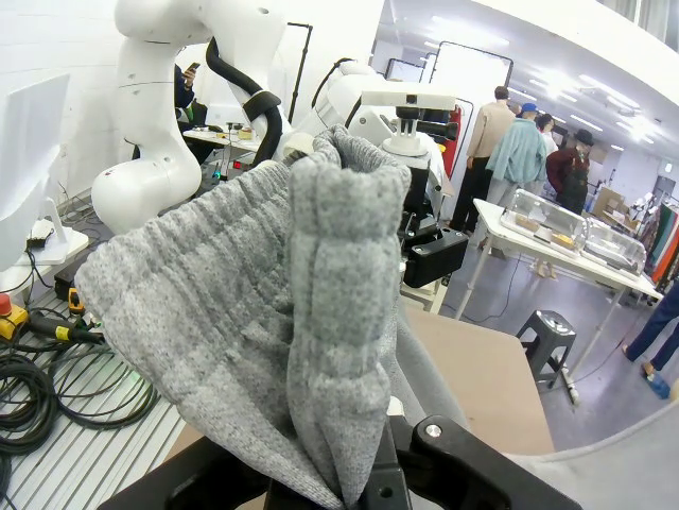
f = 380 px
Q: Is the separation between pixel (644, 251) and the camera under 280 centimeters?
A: yes
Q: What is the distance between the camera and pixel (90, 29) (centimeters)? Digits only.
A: 205
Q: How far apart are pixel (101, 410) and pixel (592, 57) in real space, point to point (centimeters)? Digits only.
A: 470
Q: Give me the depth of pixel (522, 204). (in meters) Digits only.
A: 1.76
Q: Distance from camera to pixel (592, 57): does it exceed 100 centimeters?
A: yes
